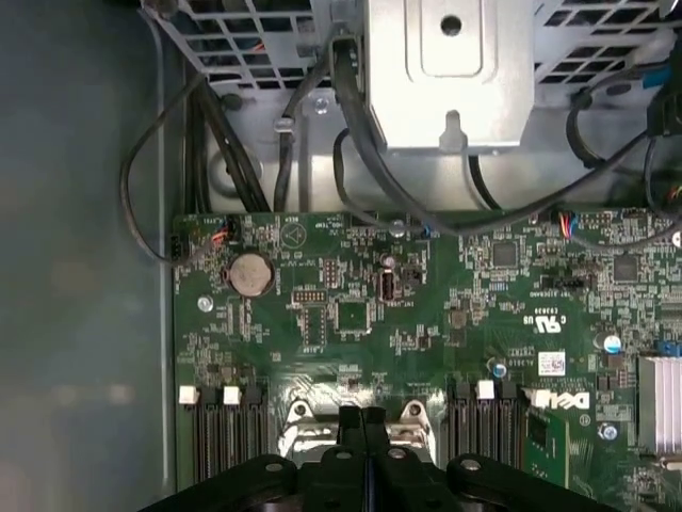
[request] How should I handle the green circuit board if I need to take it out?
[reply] Hold it by its edges.
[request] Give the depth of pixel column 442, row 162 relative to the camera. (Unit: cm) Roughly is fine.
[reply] 22 cm.
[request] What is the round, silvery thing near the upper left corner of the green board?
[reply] It is a coin cell battery.
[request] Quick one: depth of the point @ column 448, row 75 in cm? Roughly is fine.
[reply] 12 cm.
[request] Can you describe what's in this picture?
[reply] A black gripper reaches over a green Dell circuit board inside an open metal computer case, with dark cables running across the top.
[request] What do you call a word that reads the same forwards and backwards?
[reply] It is called a palindrome.
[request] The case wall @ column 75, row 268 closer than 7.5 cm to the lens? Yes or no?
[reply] No.
